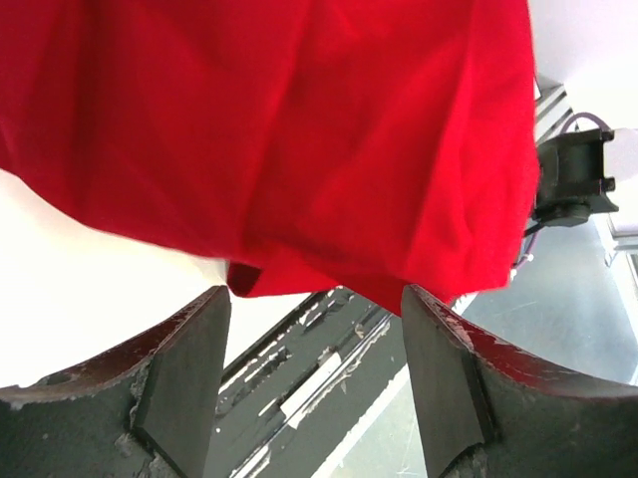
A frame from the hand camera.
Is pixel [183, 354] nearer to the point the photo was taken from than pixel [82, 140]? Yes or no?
yes
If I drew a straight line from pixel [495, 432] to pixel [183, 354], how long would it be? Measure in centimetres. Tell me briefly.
The distance from pixel [495, 432] to pixel [183, 354] is 6.5 centimeters.
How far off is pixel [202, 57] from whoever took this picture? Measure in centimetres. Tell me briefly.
The camera depth at pixel [202, 57] is 13.5 centimeters.
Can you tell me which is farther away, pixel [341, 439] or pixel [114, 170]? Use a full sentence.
Of pixel [341, 439] and pixel [114, 170], the camera is farther from pixel [341, 439].
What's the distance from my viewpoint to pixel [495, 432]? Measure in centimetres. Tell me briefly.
Pixel [495, 432] is at a depth of 7.0 centimeters.
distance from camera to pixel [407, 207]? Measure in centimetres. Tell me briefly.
The distance from the camera to pixel [407, 207] is 15.0 centimeters.
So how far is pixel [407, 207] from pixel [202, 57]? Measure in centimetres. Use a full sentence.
Pixel [202, 57] lies at a distance from pixel [407, 207] of about 8.3 centimeters.
